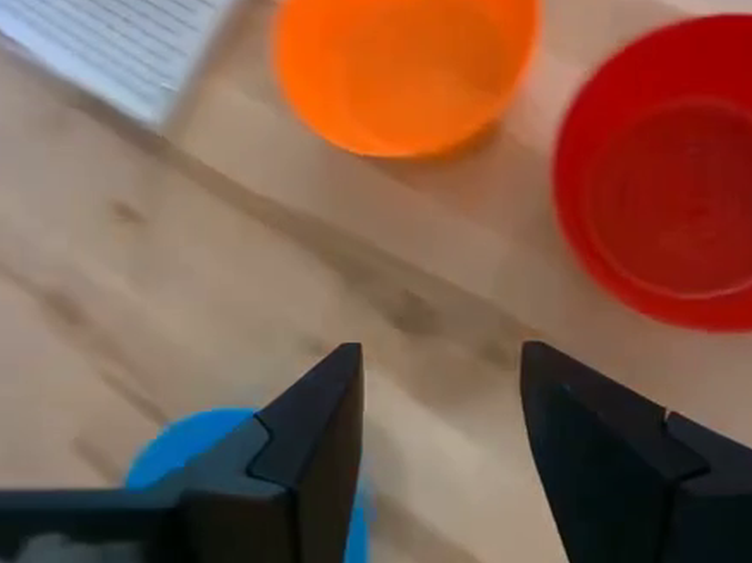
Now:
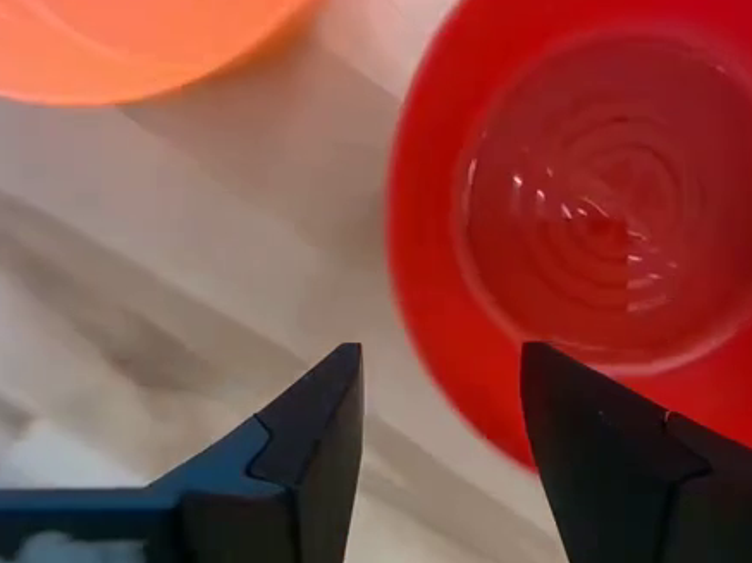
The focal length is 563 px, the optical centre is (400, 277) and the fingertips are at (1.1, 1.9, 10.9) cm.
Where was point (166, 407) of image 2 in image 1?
[421, 346]
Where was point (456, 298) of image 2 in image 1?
[595, 253]
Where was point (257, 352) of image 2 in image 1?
[475, 308]
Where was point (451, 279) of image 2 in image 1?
[591, 245]
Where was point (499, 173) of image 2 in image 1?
[616, 188]
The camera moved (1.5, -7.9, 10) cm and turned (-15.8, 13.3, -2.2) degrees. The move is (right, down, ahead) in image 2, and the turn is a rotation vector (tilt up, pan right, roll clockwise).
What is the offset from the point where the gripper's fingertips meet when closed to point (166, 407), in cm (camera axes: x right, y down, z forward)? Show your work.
Match in image 1: (421, 346)
Lens distortion: small
With the camera's turn undone = (421, 346) rotated by (15.8, -13.3, 2.2) degrees = (288, 187)
Shift in y = 187 − 407 = -220 px
Pixels from centre = 187 − 277 = -90 px
Depth = (focal length × move down − pixels from centre × move ahead) / shift = (563 × (-7.9) − (-90) × 10) / (-220) = (-4447.7 − (-900)) / (-220) = -3547.7 / (-220) = 16.1 cm
Right of the camera = (x − centre x) × depth / focal length = (166 − 400) × 16.1 / 563 = -6.7 cm
Down from the camera = (y − centre y) × depth / focal length = (407 − 277) × 16.1 / 563 = 3.7 cm
From the fingertips = (right, down, depth) − fingertips = (-6.7, 3.7, 16.1) − (1.1, 1.9, 10.9) = (-7.8, 1.8, 5.2) cm
Between the fingers? no
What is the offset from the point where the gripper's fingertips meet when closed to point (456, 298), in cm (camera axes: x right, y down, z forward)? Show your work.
Match in image 1: (595, 253)
Lens distortion: small
With the camera's turn undone = (595, 253) rotated by (15.8, -13.3, 2.2) degrees = (466, 102)
Shift in y = 102 − 298 = -196 px
Pixels from centre = 102 − 277 = -175 px
Depth = (focal length × move down − pixels from centre × move ahead) / shift = (563 × (-7.9) − (-175) × 10) / (-196) = (-4447.7 − (-1750)) / (-196) = -2697.7 / (-196) = 13.8 cm
Right of the camera = (x − centre x) × depth / focal length = (456 − 400) × 13.8 / 563 = 1.4 cm
Down from the camera = (y − centre y) × depth / focal length = (298 − 277) × 13.8 / 563 = 0.5 cm
From the fingertips = (right, down, depth) − fingertips = (1.4, 0.5, 13.8) − (1.1, 1.9, 10.9) = (0.3, -1.4, 2.9) cm
Between the fingers? no
